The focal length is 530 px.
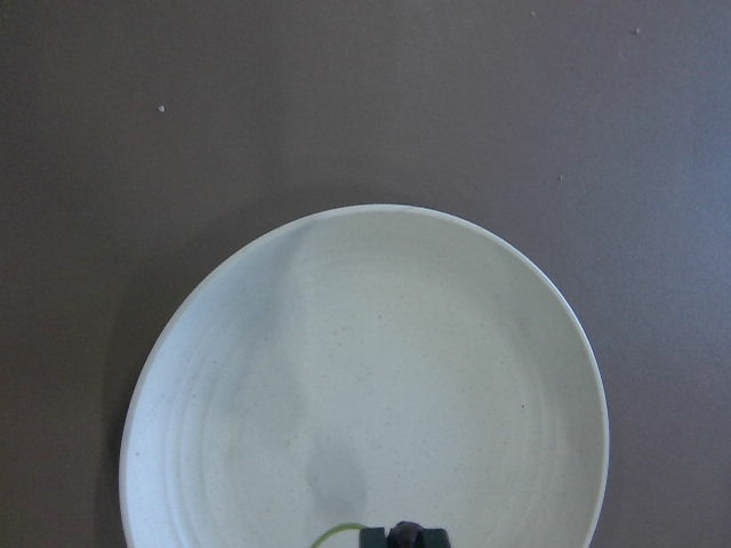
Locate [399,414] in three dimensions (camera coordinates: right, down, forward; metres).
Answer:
(0.015, 0.061, 0.236)

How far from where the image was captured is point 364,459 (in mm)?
232

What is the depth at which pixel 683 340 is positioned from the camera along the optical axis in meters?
0.280

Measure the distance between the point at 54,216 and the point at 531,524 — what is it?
0.244 meters

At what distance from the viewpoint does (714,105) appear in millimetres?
289

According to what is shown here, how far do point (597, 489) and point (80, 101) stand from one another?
0.901 ft

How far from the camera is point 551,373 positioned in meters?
0.245

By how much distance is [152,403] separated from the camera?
19.3 cm

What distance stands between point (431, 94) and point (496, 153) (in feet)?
0.138

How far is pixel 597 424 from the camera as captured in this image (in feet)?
0.774

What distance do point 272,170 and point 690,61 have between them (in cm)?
23.3

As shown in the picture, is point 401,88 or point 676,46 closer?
point 401,88

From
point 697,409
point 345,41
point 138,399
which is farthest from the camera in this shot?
point 697,409

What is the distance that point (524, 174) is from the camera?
0.260 metres

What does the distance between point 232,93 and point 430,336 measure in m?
0.136

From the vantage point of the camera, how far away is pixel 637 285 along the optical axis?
27.4cm

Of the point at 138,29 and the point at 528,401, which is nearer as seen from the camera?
the point at 138,29

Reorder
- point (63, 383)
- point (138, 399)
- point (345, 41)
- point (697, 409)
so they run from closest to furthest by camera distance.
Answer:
point (138, 399)
point (63, 383)
point (345, 41)
point (697, 409)

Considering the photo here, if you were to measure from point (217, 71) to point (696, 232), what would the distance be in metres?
0.255

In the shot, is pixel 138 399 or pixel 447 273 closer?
pixel 138 399

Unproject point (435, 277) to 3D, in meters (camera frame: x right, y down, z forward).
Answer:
(0.031, 0.000, 0.238)

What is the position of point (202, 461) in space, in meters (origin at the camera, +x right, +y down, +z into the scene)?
(-0.065, 0.074, 0.212)

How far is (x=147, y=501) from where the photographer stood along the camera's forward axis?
0.634ft
